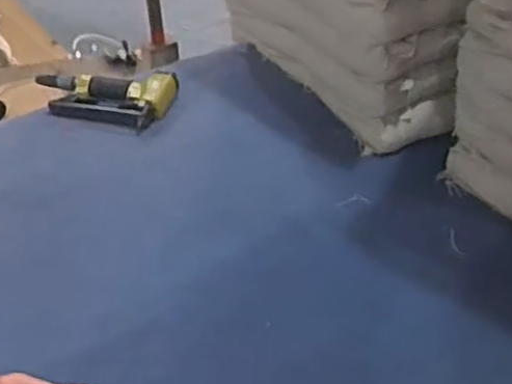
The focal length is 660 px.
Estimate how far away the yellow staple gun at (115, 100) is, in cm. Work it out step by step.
Edge pixels: (37, 84), (178, 82)
Real size: about 25.4 cm
Size in the image = sqrt((178 - 37)^2 + (84 - 82)^2) = 141 px
Depth = focal length * real size / size in the image = 660 * 25.4 / 141 = 118.9 cm
